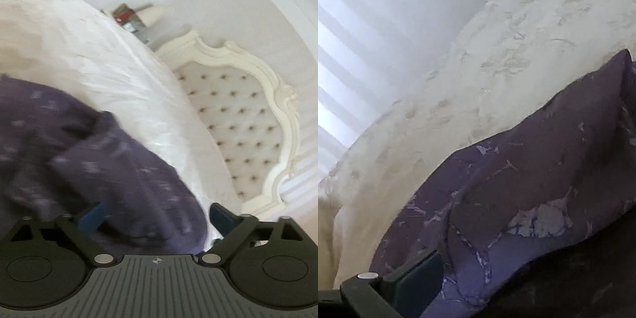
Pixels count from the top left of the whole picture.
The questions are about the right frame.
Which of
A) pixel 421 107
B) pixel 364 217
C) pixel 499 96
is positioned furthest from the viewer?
pixel 421 107

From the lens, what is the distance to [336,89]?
5.077 feet

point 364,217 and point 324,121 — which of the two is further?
point 324,121

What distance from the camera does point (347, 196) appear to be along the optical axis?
29.99 inches

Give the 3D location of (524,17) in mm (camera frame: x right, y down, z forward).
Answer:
(81, -260, 664)

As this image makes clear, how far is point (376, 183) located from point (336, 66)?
1.026 meters

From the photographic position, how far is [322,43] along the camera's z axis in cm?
147.2

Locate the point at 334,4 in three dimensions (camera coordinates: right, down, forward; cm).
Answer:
(-61.8, -63.6, 143.1)

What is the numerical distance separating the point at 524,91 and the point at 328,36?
1.283 meters

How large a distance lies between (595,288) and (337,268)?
20.40 inches

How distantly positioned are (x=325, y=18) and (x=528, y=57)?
1.237 m

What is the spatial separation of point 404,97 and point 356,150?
0.561 ft

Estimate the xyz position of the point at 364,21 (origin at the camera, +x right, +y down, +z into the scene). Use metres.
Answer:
(-0.489, -0.567, 1.485)

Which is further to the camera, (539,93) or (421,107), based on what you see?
(421,107)

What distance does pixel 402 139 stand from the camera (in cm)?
72.2

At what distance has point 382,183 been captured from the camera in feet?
2.179

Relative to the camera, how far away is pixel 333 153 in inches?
66.35

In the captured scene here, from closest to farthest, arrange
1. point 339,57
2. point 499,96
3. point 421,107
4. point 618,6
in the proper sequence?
point 618,6
point 499,96
point 421,107
point 339,57

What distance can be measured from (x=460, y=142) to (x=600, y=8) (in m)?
0.266

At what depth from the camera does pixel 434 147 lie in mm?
586

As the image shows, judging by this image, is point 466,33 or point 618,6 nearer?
point 618,6

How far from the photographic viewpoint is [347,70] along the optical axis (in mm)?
1533

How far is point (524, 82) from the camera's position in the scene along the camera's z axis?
0.495 meters
